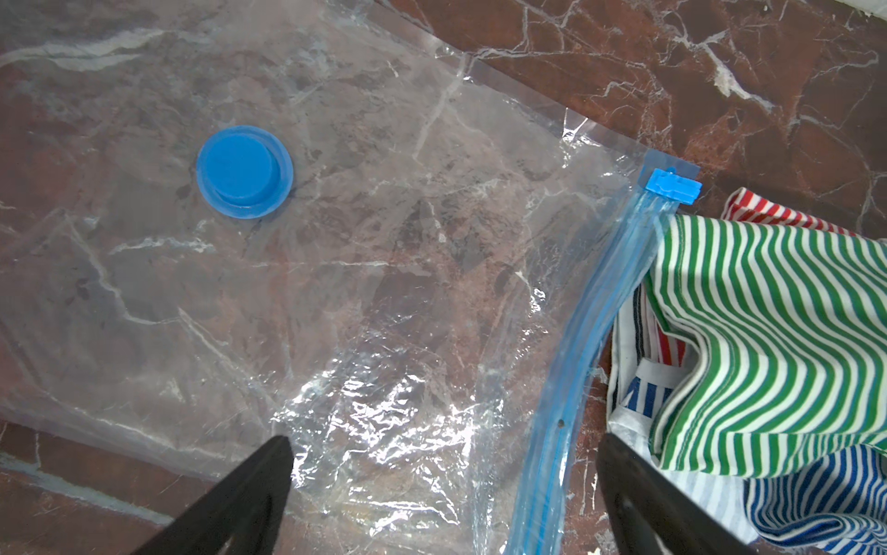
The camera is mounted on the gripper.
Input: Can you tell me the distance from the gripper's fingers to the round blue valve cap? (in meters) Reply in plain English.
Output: Around 0.178 m to the round blue valve cap.
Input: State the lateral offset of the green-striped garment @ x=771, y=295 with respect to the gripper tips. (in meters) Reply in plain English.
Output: For the green-striped garment: 0.208 m right.
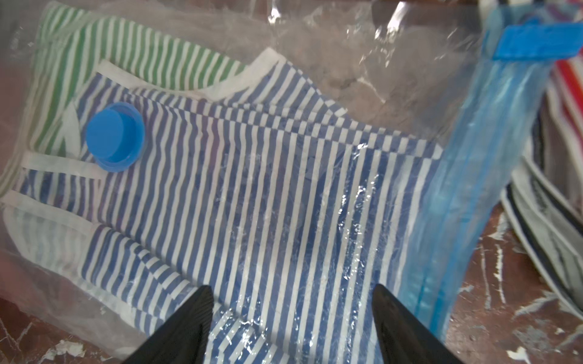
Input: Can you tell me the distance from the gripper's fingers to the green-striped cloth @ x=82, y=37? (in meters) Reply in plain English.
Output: Around 0.289 m to the green-striped cloth.
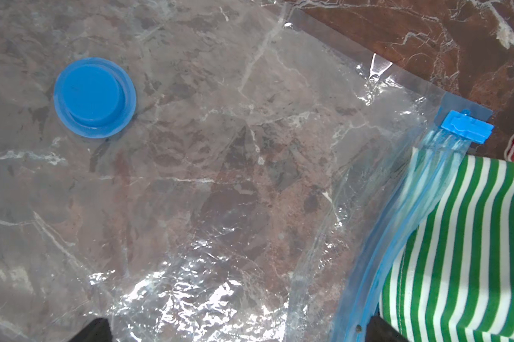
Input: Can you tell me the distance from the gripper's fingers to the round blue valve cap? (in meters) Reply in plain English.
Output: Around 0.160 m to the round blue valve cap.
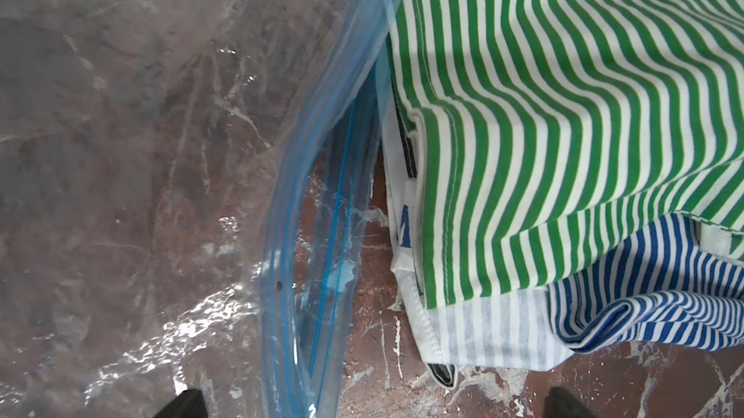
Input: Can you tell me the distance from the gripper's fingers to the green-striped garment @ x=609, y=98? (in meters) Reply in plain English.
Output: Around 0.150 m to the green-striped garment.
